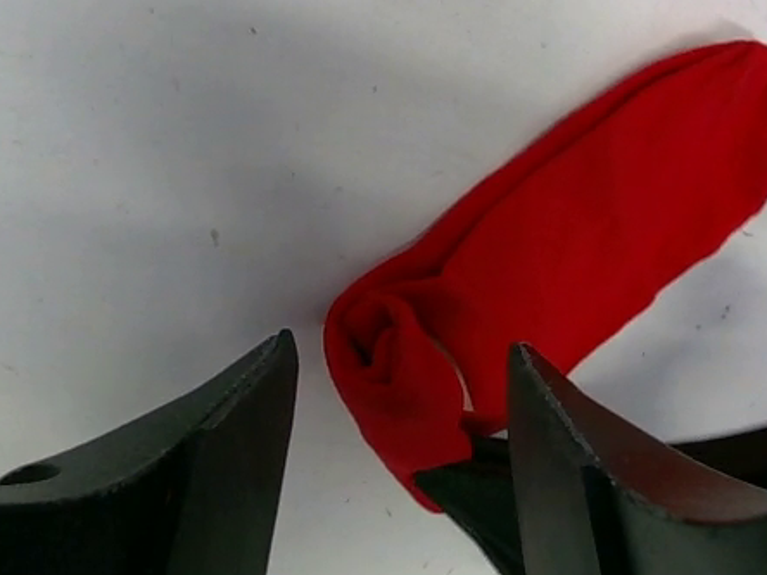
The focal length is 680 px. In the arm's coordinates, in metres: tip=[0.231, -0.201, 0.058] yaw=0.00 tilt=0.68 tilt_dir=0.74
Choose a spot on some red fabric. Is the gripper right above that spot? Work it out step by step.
Red fabric: at (562, 244)
Spot straight below the gripper: (314, 268)
Gap right in the image ≈ 0.082 m
Gap up in the image ≈ -0.007 m (as if seen from straight overhead; perspective puts the point's pixel above the landing spot)
Image right, in the arm's axes = (cos(yaw), sin(yaw)) = (cos(0.00), sin(0.00)) = (1.000, 0.000)
Image up, in the arm's axes = (-sin(yaw), cos(yaw)) = (0.000, 1.000)
Move = gap right × image right + gap up × image up = 0.082 × (1.000, 0.000) + (-0.007) × (0.000, 1.000) = (0.082, -0.007) m
New position = tip + move = (0.231, -0.201) + (0.082, -0.007) = (0.313, -0.208) m
Distance to move = √(0.082² + (-0.007)²) = 0.082 m
Lined up (within 0.02 m)? 0.082 ≥ 0.02, so no
